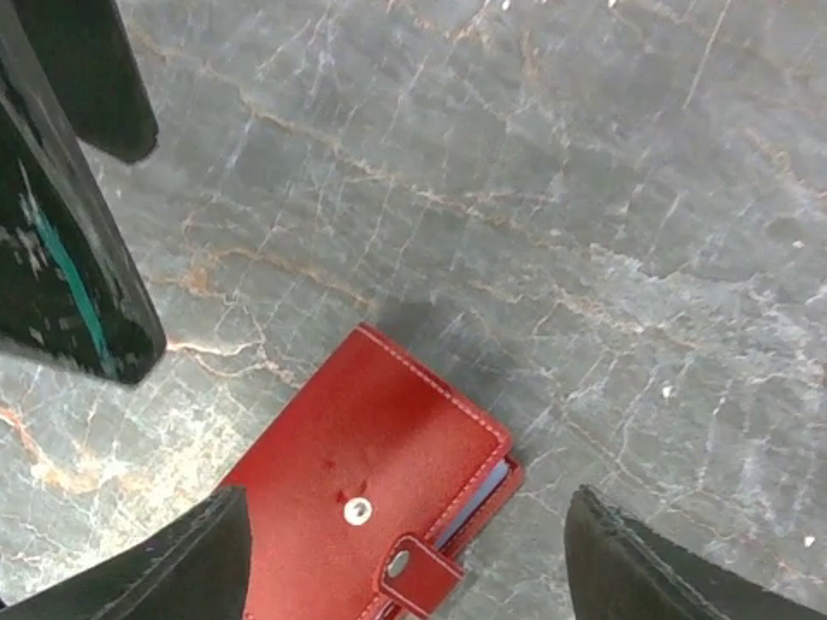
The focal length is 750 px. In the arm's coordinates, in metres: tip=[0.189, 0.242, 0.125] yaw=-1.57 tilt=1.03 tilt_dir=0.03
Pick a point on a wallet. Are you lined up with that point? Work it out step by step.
Wallet: pixel (374, 474)
Going straight down, the gripper lands at: (421, 508)
Error right in the picture ≈ -0.016 m
Error up in the picture ≈ 0.012 m
Picture right, in the arm's axes = (cos(yaw), sin(yaw)) = (cos(-1.57), sin(-1.57)) = (0.001, -1.000)
Picture up, in the arm's axes = (-sin(yaw), cos(yaw)) = (1.000, 0.001)
Move = error right × picture right + error up × picture up = -0.016 × (0.001, -1.000) + 0.012 × (1.000, 0.001) = (0.012, 0.016) m
New position = tip + move = (0.189, 0.242) + (0.012, 0.016) = (0.201, 0.258) m
Length of the move = √(0.012² + 0.016²) = 0.02000 m
Lined up (within 0.02 m)? 0.02000 ≥ 0.02, so no
